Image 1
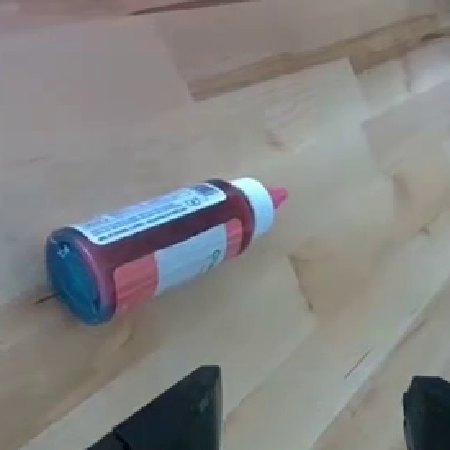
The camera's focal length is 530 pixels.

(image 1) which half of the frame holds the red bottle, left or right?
left
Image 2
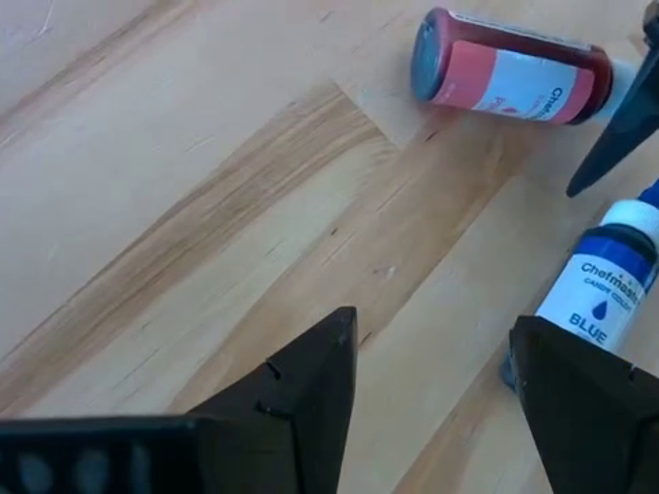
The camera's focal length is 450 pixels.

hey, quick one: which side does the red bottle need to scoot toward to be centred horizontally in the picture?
left
